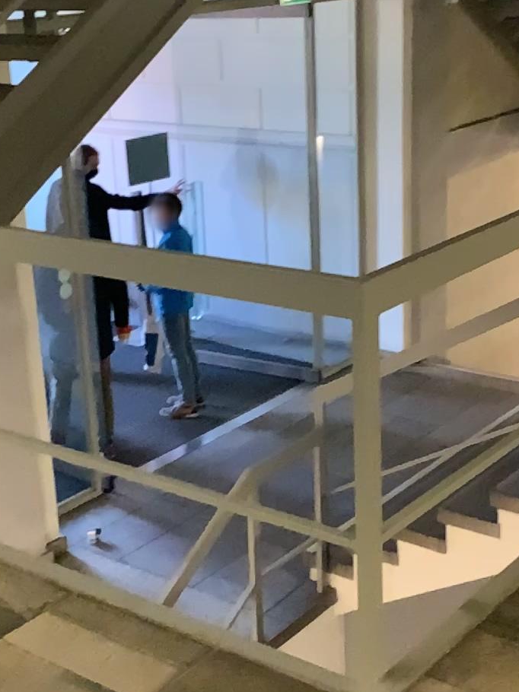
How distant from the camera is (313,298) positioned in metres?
2.41

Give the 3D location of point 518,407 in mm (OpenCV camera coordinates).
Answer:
(642, 152, 3017)

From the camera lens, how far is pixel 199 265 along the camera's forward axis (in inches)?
103

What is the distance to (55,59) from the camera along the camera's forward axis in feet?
14.4

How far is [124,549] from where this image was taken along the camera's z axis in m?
3.20

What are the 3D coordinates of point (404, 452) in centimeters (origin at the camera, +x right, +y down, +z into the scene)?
(33, 24, 278)

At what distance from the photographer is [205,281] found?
2.56 meters

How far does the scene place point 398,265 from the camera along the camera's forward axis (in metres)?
2.49

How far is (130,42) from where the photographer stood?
15.4 feet

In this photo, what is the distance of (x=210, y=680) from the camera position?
2623mm

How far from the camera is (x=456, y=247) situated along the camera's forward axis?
264 cm
